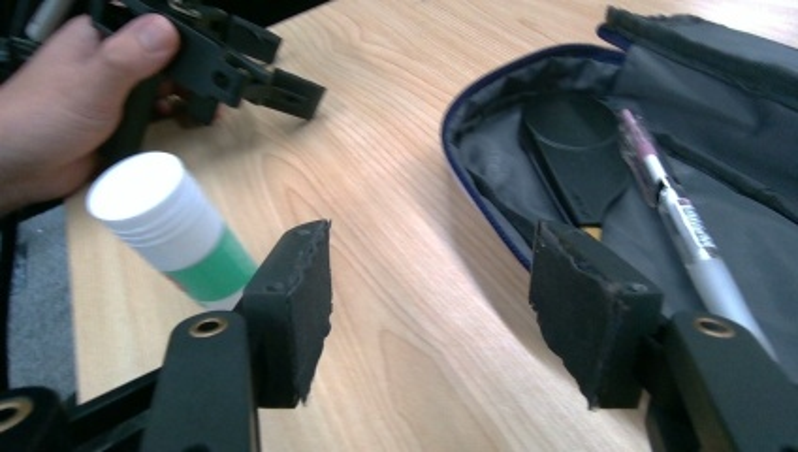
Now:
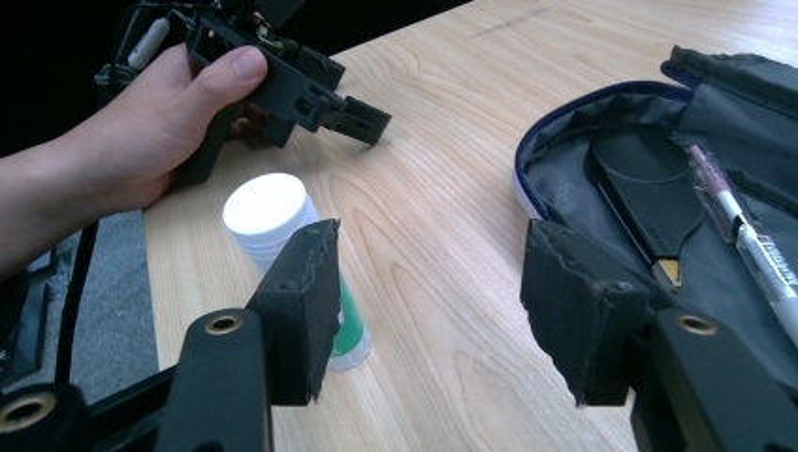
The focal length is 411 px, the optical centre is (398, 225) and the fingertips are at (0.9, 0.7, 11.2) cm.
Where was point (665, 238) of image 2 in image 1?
[589, 205]
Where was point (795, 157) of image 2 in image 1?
[717, 118]
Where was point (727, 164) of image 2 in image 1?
[656, 128]
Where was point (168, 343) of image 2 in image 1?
[88, 337]
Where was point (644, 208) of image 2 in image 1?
[571, 175]
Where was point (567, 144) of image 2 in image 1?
[503, 111]
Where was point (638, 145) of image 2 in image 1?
[570, 111]
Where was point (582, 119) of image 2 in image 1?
[516, 85]
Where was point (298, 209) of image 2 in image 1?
[173, 189]
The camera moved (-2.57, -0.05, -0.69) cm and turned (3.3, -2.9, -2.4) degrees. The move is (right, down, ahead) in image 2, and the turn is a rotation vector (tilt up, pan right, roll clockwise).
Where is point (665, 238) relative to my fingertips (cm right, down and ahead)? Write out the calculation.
In image 1: (589, 205)
Lens distortion: small
Corrected for the turn = (589, 205) rotated by (-3.3, 2.9, 2.4) degrees = (615, 237)
Parallax in x = 615 - 665 = -50 px
Pixels from centre = 615 - 398 = 217 px
Depth = (focal length * move right - pixels from centre * move ahead) / parallax = (411 * (-2.57) - 217 * (-0.69)) / (-50) = (-1056.27 - (-149.73)) / (-50) = -906.54 / (-50) = 18.1 cm
Right of the camera: about 11.9 cm
Down from the camera: about 0.6 cm
Offset = (right, down, depth) - fingertips = (11.9, 0.6, 18.1) - (0.9, 0.7, 11.2) = (11.0, -0.1, 6.9) cm
Between the fingers? no
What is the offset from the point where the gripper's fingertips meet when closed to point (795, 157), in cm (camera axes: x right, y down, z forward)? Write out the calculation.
In image 1: (717, 118)
Lens distortion: small
Corrected for the turn = (717, 118) rotated by (-3.3, 2.9, 2.4) degrees = (751, 153)
Parallax in x = 751 - 795 = -44 px
Pixels from centre = 751 - 398 = 353 px
Depth = (focal length * move right - pixels from centre * move ahead) / parallax = (411 * (-2.57) - 353 * (-0.69)) / (-44) = (-1056.27 - (-243.57)) / (-44) = -812.7 / (-44) = 18.5 cm
Right of the camera = (x - centre x) * depth / focal length = (795 - 398) * 18.5 / 411 = 17.9 cm
Down from the camera = (y - centre y) * depth / focal length = (157 - 225) * 18.5 / 411 = -3.1 cm
Offset = (right, down, depth) - fingertips = (17.9, -3.1, 18.5) - (0.9, 0.7, 11.2) = (17.0, -3.8, 7.3) cm
Between the fingers? no
